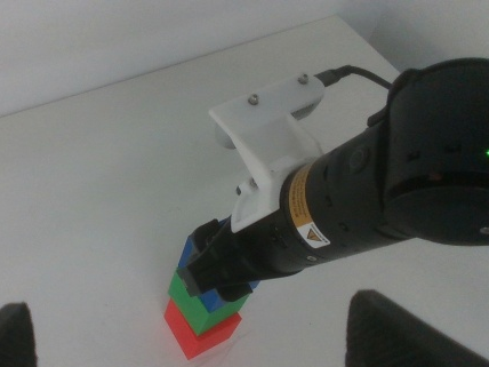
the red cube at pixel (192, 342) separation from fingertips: 0.376 m
